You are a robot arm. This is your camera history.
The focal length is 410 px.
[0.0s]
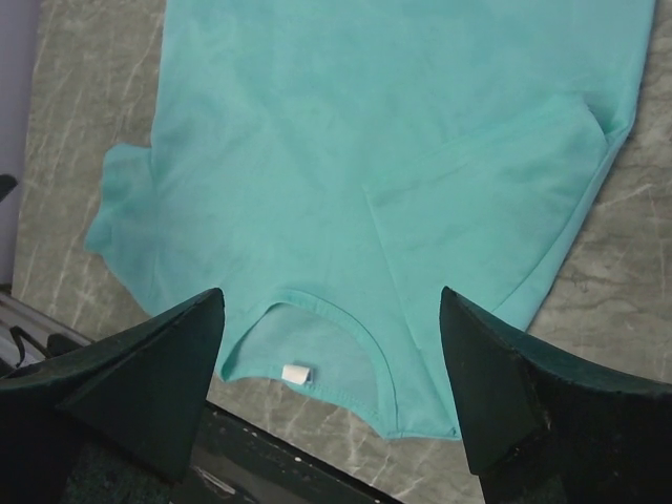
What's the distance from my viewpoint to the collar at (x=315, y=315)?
36.0 cm
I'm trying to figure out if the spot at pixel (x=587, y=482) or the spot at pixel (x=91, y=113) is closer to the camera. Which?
The spot at pixel (x=587, y=482)
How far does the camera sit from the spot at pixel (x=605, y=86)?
25.8 cm
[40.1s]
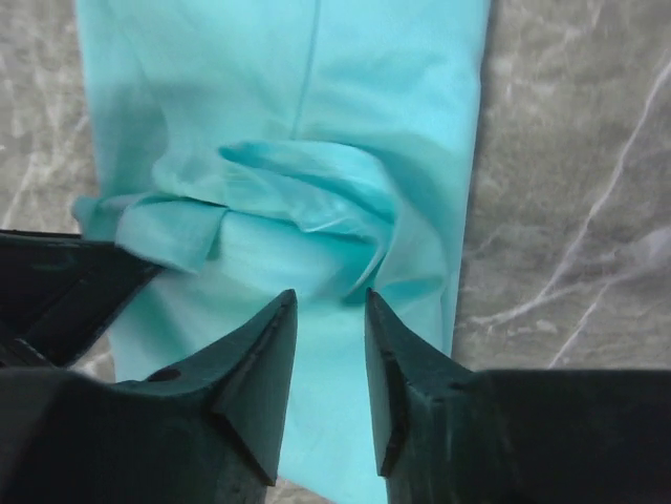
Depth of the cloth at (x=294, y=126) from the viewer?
19.5 cm
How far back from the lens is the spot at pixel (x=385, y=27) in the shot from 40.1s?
17.0 cm
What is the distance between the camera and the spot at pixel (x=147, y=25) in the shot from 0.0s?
47.6 cm
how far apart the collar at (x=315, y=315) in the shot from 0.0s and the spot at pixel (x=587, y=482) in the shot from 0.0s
30.6 cm
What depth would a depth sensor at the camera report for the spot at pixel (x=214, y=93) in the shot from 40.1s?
21.0 cm
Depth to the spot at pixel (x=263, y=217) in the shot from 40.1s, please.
19.3 cm
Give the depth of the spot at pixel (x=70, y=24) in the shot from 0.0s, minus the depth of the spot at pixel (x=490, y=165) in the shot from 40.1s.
37.4 cm
